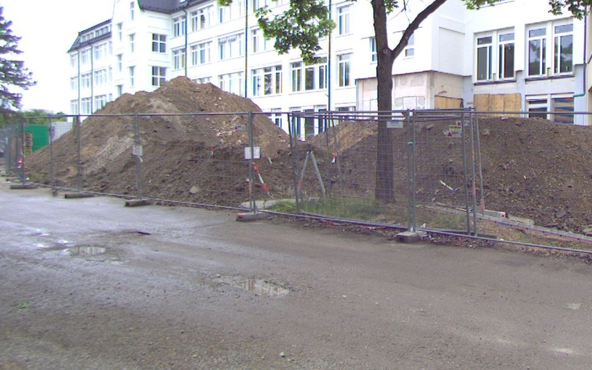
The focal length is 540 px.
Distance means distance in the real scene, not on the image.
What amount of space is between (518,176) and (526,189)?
1.38ft

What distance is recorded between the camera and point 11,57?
2419 inches

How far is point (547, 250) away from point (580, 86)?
25.0 metres

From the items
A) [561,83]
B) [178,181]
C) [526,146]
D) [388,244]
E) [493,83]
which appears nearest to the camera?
[388,244]

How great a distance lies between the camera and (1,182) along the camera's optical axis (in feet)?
57.7

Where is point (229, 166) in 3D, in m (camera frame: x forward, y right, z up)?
(14.03, -1.62, 0.47)

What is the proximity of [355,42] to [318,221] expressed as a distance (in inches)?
1176

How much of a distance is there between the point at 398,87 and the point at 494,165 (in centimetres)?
2364

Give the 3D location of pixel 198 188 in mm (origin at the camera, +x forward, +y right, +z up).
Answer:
(13528, -2273, -66)

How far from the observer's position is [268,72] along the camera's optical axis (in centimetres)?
5289

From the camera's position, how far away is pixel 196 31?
63737 mm

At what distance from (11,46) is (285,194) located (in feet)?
199

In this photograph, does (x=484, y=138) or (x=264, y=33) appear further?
(x=264, y=33)

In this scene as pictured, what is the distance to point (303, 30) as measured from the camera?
14.1 m

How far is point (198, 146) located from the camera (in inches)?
625

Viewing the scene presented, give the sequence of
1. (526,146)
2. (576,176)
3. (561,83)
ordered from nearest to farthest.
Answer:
(576,176) → (526,146) → (561,83)

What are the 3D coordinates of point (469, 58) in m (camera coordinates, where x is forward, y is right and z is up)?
(34.09, 11.41, 7.97)

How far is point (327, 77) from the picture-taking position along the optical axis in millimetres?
45604

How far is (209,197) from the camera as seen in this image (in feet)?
43.0

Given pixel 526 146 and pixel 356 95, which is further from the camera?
pixel 356 95

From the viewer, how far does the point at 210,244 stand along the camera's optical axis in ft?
25.9

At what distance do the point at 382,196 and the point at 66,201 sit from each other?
700cm

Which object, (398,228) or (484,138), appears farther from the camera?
(484,138)
